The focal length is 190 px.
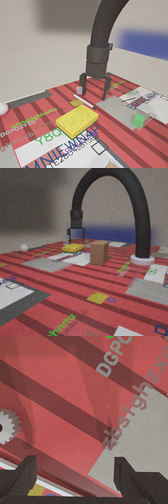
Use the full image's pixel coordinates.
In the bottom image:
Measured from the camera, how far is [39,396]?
176 millimetres

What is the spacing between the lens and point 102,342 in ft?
0.565

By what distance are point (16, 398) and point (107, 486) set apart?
127mm

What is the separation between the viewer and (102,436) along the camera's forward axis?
0.185 m

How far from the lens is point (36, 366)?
0.172m

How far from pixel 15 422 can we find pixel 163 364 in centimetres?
14.7

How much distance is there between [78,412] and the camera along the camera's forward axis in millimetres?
180

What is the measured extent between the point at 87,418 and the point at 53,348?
72 millimetres

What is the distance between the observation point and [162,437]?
0.188 m

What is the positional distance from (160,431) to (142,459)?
33 millimetres

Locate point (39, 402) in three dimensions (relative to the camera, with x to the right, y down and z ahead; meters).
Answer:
(-0.043, -0.017, 0.177)

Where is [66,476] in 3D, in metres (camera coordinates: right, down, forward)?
(-0.018, 0.058, 0.189)

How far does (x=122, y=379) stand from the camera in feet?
0.584

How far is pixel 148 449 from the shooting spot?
0.189 metres

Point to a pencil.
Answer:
(40, 479)
